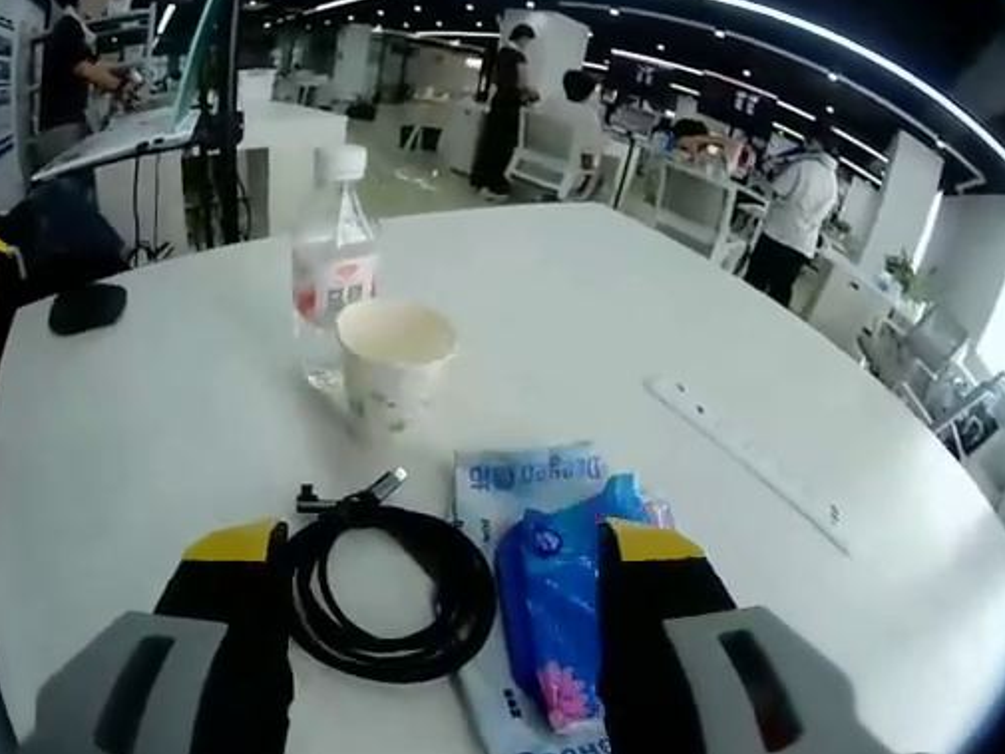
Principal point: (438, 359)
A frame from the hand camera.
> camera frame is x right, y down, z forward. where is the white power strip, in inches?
9.4, 2.1, 14.5
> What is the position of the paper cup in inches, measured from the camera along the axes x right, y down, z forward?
-1.0, 0.0, 10.2
